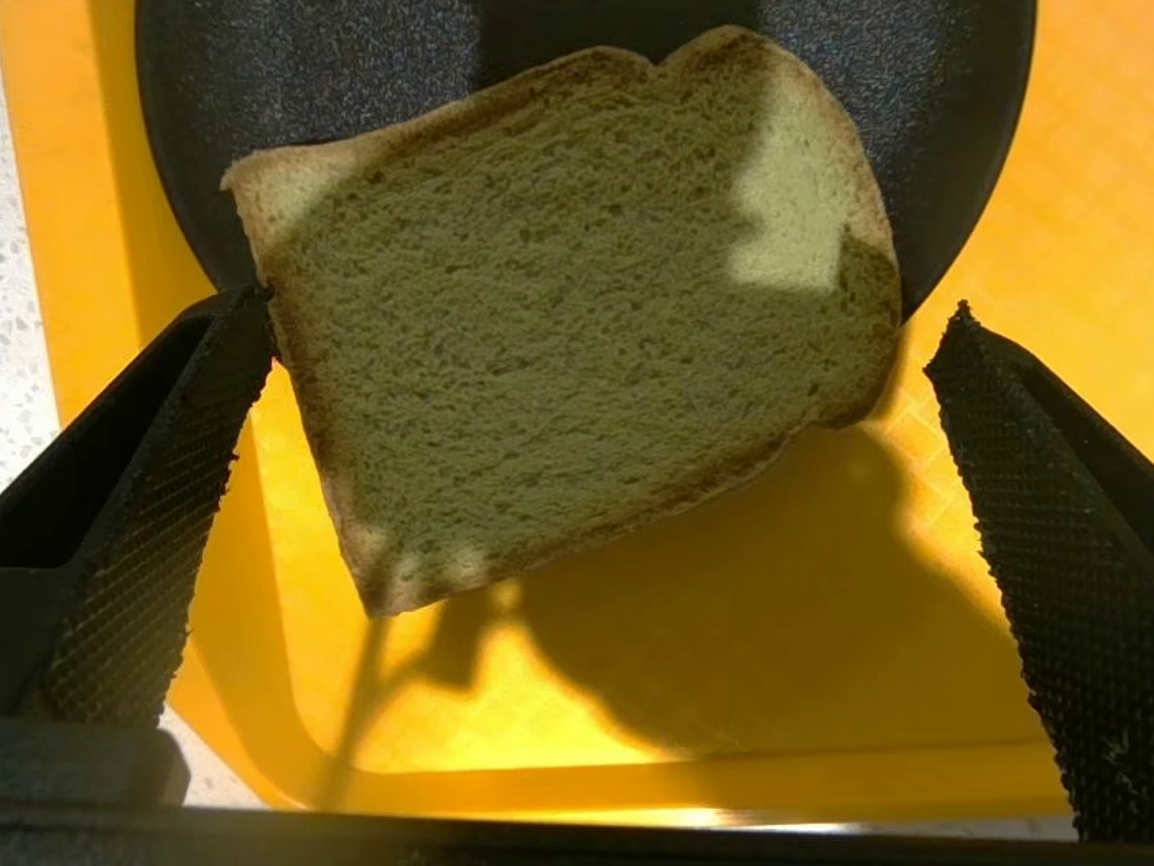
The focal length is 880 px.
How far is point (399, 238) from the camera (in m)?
0.194
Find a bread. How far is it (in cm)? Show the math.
Pixel: (577, 262)
Edges: (295, 393), (879, 203)
Span in pixels = √((879 − 295)² + (393 − 203)²) = 614 px
Physical span ≈ 13.4 cm
Depth = focal length × physical span ÷ span in pixels = 880 × 13.4 ÷ 614 = 19.2 cm
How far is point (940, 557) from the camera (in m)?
0.224
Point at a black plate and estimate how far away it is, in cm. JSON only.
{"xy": [346, 0], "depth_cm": 21.4}
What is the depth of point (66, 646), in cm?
7.1
